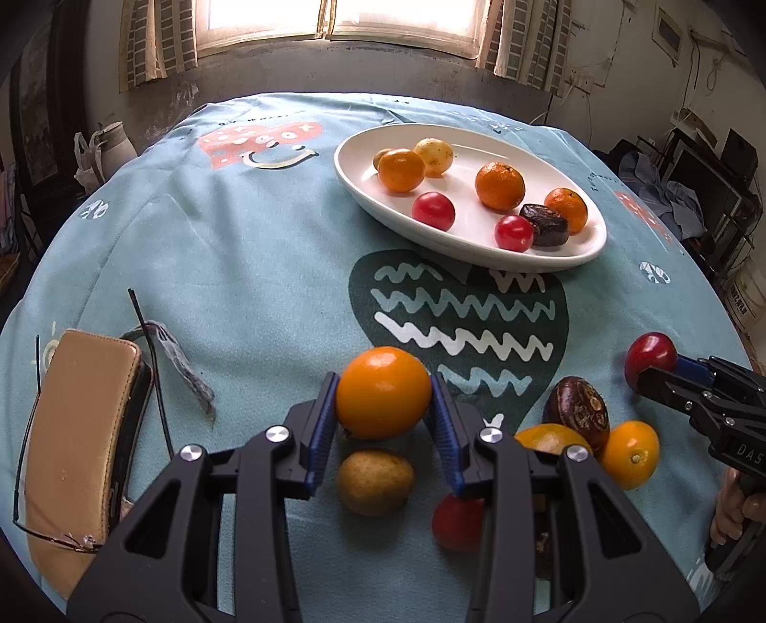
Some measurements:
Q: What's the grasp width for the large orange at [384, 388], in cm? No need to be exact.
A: Roughly 4cm
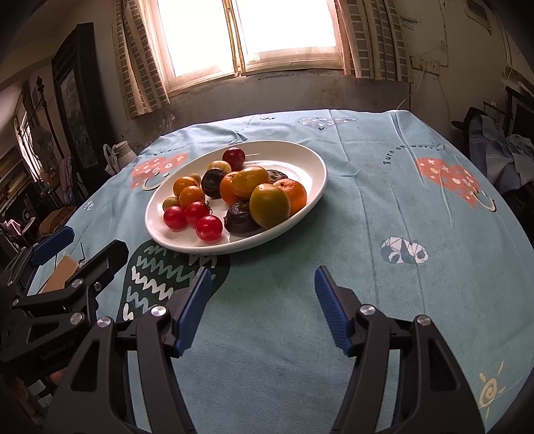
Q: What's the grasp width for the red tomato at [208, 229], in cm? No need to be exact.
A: Roughly 3cm
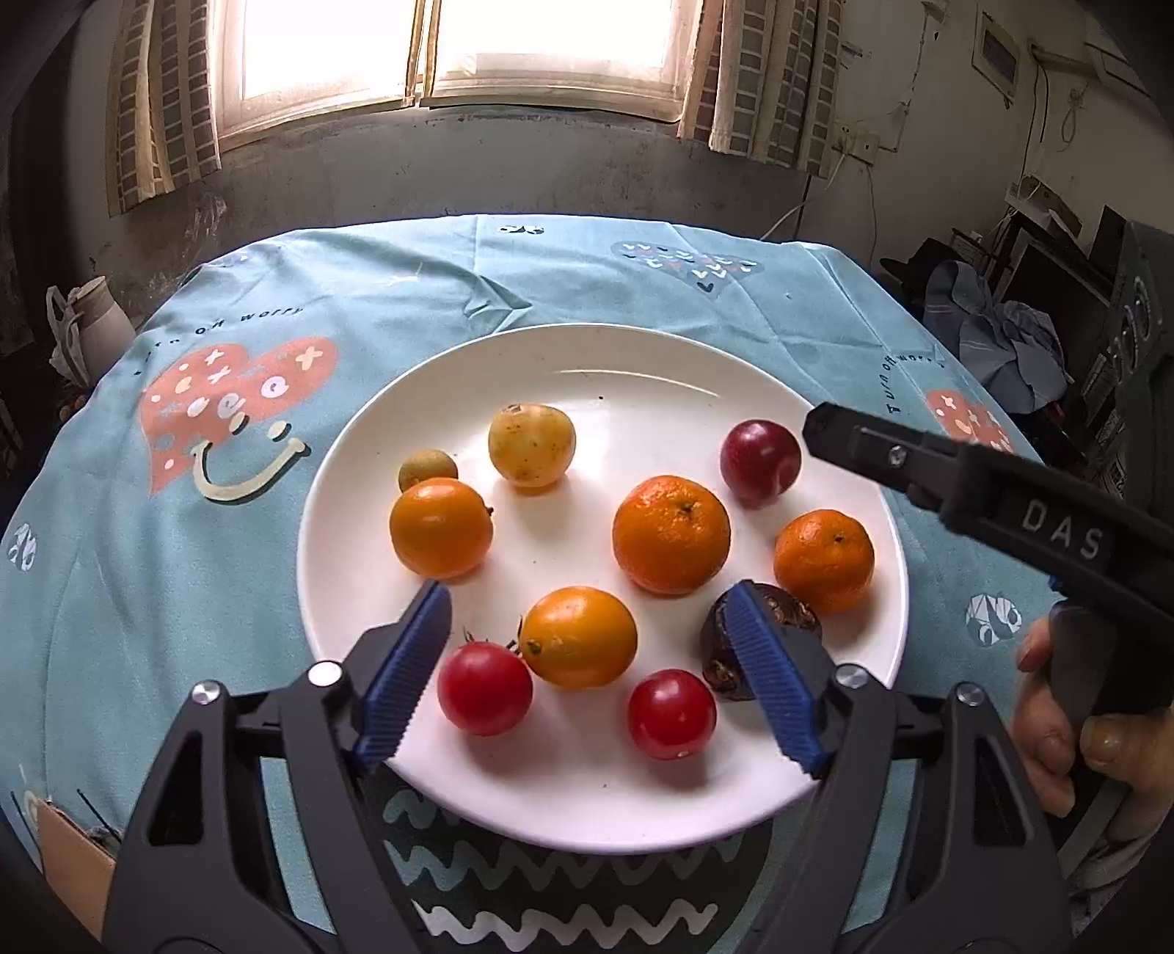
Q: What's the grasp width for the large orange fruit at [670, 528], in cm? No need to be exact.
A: Roughly 4cm
